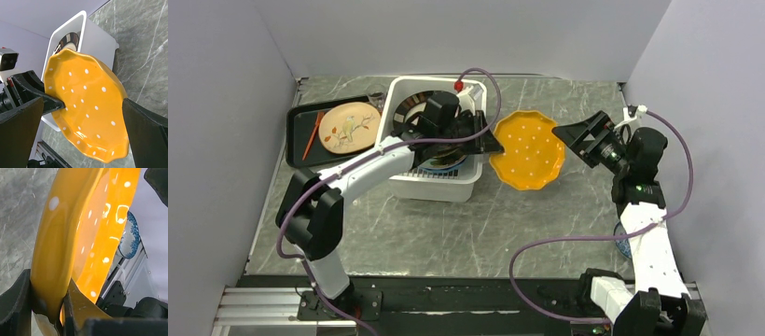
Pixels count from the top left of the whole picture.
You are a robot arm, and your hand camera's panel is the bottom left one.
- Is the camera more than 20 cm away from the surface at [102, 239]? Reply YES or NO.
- YES
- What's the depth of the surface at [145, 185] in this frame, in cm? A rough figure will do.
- 61 cm, roughly.
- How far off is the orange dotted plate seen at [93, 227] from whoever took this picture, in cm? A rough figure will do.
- Somewhere near 23 cm.
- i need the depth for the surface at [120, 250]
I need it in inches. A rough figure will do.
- Somewhere near 21 in.
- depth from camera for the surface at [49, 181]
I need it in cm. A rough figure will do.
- The depth is 42 cm.
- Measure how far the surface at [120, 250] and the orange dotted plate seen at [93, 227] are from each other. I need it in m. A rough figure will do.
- About 0.31 m, straight-line.
